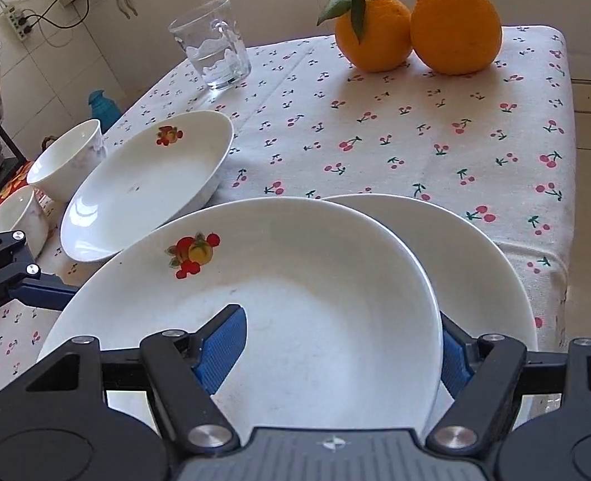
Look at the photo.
Find a white plate and give the pixel.
<292, 294>
How far from the cherry-print tablecloth @ <404, 137> is the spot at pixel <557, 112>? A rough figure will do.
0.12m
Can you tell me which is farther away, the spot at pixel <195, 297> or the spot at pixel <357, 173>?
the spot at pixel <357, 173>
